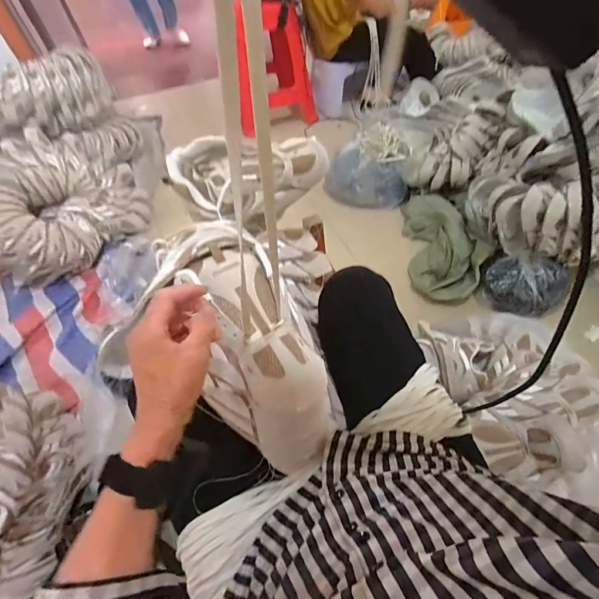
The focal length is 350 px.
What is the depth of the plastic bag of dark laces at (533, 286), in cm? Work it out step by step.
Edges: (482, 286), (571, 286)
True span ≈ 27.2 cm
Span in pixels = 571 − 482 = 89 px
Depth = focal length × true span / span in pixels = 350 × 27.2 / 89 = 107.0 cm
